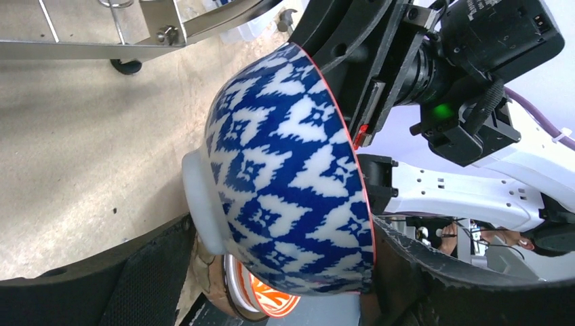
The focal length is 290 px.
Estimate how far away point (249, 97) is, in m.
0.102
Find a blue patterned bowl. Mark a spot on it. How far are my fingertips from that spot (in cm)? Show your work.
Where the fingertips would meet: at (276, 215), depth ≈ 14.8 cm
Blue patterned bowl: at (286, 217), depth ≈ 9.5 cm
Forward = object depth - fingertip depth = 9.5 - 14.8 = -5.3 cm
Right of the fingertips ≈ 0.6 cm
Down from the fingertips ≈ -0.8 cm
Distance = √(forward² + right² + down²) = √((-5.3)² + 0.6² + (-0.8)²) = 5.4 cm
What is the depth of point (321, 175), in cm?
9.1
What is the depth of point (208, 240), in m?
0.118
